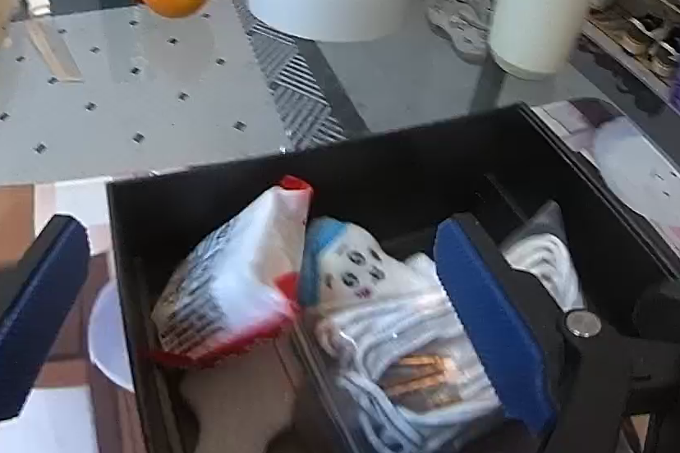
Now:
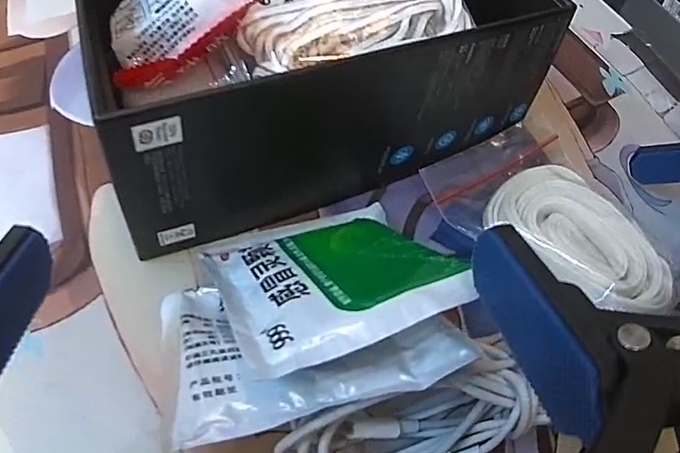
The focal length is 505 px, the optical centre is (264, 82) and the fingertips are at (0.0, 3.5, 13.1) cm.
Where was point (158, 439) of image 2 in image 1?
out of view
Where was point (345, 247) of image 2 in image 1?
out of view
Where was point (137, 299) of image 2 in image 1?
out of view
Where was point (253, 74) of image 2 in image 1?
[336, 382]
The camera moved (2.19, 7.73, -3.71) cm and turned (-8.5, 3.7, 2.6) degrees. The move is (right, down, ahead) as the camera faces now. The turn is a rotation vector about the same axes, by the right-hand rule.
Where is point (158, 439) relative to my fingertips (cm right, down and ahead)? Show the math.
Same point in image 1: out of view, so can't triangulate
Estimated depth ≈ 12.1 cm
Right of the camera ≈ -3.2 cm
Down from the camera ≈ 10.7 cm
Offset = (right, down, depth) − fingertips = (-3.2, 10.7, 12.1) − (0.0, 3.5, 13.1) = (-3.2, 7.2, -1.0) cm
Between the fingers? no
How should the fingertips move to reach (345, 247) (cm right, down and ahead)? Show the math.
Same point in image 1: out of view, so can't triangulate
Estimated depth ≈ 14.4 cm
Right of the camera ≈ 2.4 cm
Down from the camera ≈ 4.9 cm
Offset = (right, down, depth) − fingertips = (2.4, 4.9, 14.4) − (0.0, 3.5, 13.1) = (2.4, 1.4, 1.3) cm
Between the fingers? maybe
